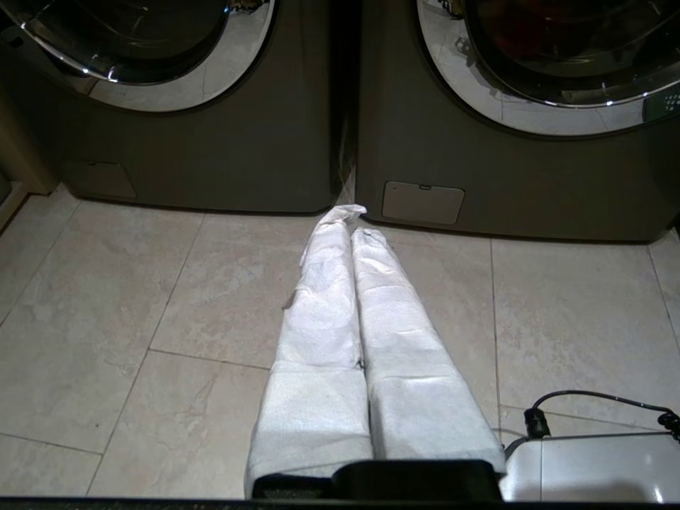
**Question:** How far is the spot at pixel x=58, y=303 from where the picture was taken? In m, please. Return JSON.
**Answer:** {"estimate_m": 0.959}

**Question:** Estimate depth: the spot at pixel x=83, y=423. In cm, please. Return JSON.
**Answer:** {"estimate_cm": 81.3}

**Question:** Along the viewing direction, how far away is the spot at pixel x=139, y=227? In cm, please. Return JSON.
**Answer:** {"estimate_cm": 109.0}

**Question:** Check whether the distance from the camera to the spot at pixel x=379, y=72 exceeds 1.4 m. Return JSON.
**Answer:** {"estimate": false}

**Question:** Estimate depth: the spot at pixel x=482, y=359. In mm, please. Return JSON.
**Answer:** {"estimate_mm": 895}

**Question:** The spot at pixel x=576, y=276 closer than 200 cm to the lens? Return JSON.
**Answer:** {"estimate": true}

